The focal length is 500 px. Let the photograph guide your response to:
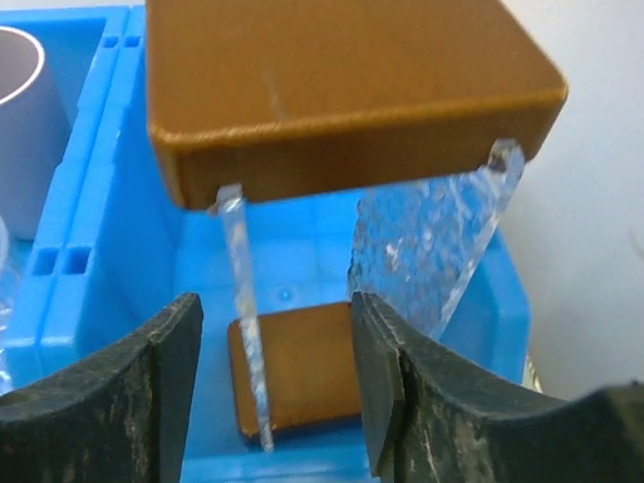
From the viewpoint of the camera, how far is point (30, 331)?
0.475 ft

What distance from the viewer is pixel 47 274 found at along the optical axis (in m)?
0.16

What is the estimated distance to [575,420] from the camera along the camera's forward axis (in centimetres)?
4.0

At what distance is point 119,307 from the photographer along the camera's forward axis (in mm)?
184

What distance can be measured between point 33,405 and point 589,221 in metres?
0.27

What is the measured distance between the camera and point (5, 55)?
253 mm

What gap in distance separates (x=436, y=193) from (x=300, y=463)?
0.364ft

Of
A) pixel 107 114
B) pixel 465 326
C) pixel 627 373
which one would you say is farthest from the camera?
pixel 627 373

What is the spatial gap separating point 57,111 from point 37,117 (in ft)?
0.05

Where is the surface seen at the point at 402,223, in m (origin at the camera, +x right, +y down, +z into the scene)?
(0.026, -0.006, 0.161)

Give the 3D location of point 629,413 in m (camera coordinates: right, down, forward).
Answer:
(0.021, 0.012, 0.035)

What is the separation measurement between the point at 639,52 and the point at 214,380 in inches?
9.90

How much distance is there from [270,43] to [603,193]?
21.4cm

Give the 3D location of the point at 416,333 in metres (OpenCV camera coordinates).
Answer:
(0.020, 0.020, 0.108)

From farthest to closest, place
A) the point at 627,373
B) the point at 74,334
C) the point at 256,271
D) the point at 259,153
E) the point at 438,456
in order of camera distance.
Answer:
the point at 256,271, the point at 627,373, the point at 74,334, the point at 259,153, the point at 438,456

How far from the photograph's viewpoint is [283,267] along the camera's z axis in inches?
11.52

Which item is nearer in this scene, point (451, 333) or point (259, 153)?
point (259, 153)

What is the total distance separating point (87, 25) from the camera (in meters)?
0.26

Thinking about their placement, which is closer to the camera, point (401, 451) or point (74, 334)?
point (401, 451)

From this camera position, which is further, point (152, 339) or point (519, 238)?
point (519, 238)

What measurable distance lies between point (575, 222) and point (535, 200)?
4.6 centimetres

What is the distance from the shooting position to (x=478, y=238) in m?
0.11

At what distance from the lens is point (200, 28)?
0.10 metres
